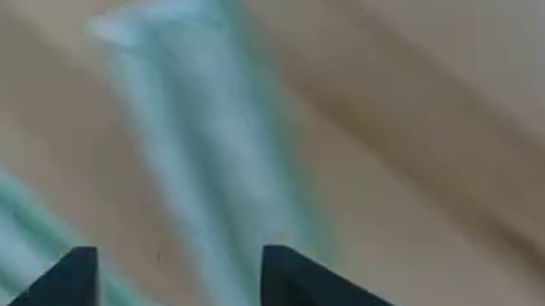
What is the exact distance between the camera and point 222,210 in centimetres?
16.5

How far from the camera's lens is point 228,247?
6.56 inches

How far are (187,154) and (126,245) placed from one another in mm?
31

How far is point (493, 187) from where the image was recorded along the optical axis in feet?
0.515

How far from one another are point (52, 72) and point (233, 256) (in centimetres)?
7.1

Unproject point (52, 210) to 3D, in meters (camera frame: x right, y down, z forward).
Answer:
(-0.063, 0.017, 0.171)

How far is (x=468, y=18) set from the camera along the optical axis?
153mm

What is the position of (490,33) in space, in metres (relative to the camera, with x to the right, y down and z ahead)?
(0.047, -0.026, 0.153)

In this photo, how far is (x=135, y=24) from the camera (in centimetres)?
16.2

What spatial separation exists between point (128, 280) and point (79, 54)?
6.4cm

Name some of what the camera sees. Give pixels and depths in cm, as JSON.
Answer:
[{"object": "green-striped strips", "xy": [214, 149], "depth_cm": 16.4}]

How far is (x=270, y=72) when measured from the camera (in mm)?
160

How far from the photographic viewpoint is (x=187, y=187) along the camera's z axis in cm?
16.6

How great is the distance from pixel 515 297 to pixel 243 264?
6.3cm

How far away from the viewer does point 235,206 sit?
0.165 meters
